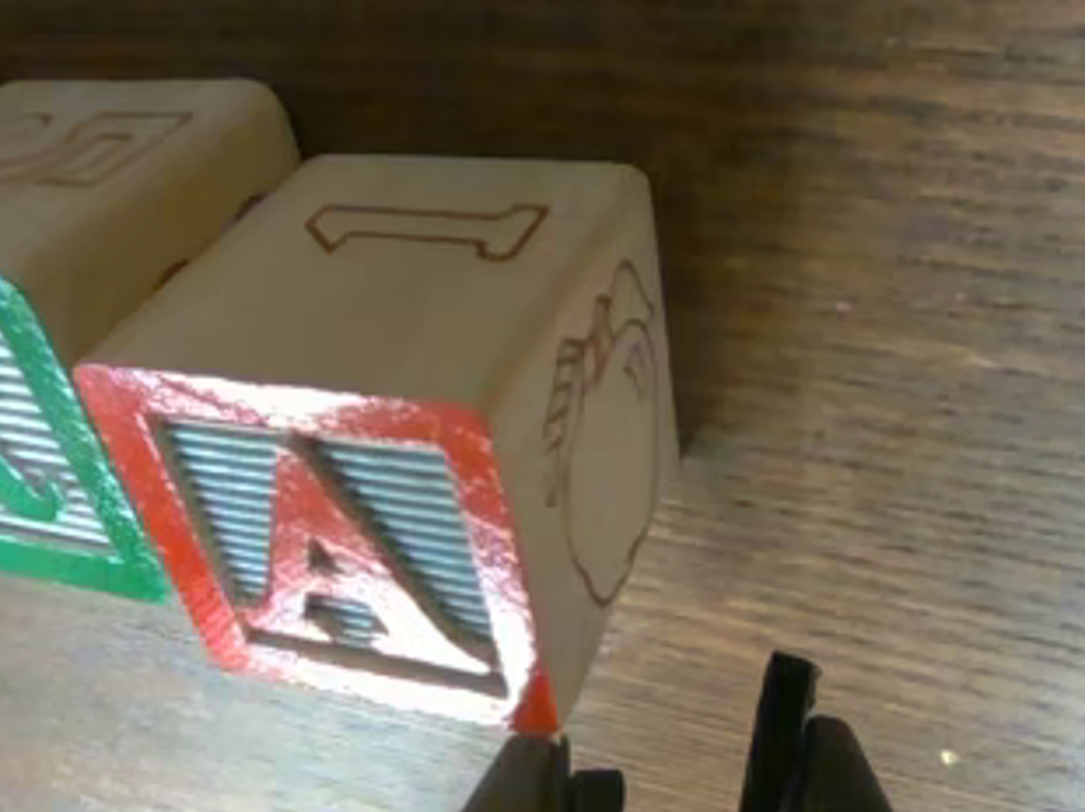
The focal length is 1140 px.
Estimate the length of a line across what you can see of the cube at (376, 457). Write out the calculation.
True size ~ 4.1 cm
Opposite edges: (376, 159), (376, 698)
Size in pixels = 698 - 159 = 539 px
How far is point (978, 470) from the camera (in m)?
0.092
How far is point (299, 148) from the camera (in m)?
0.095
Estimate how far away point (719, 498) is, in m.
0.103
